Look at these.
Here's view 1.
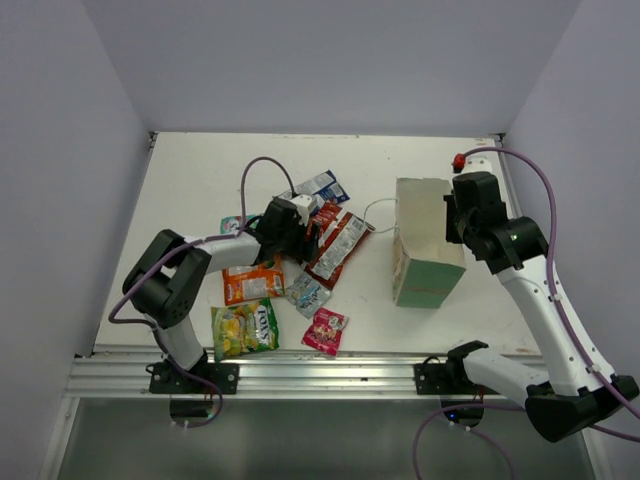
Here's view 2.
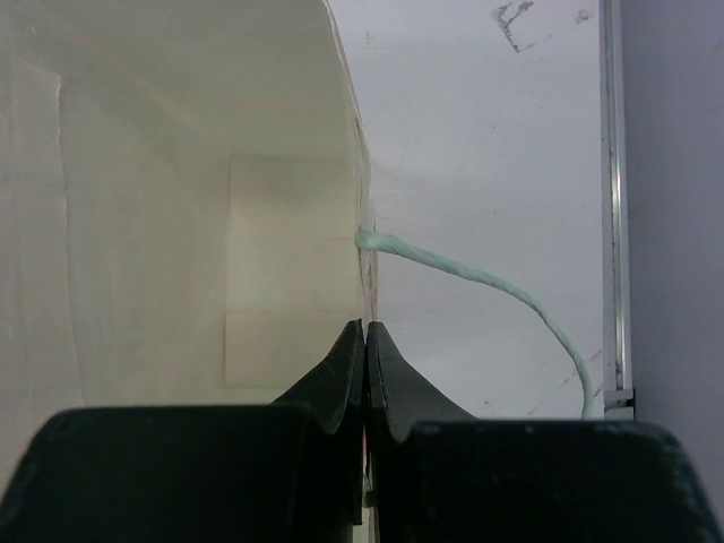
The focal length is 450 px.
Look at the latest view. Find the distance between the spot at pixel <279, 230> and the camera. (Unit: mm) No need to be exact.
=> Around 353 millimeters.
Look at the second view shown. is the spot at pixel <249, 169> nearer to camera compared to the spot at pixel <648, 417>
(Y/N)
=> Y.
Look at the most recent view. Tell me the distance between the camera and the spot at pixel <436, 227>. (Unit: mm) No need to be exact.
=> Around 404 millimeters.
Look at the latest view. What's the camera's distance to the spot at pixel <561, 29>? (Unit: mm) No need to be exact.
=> Around 412 millimeters.
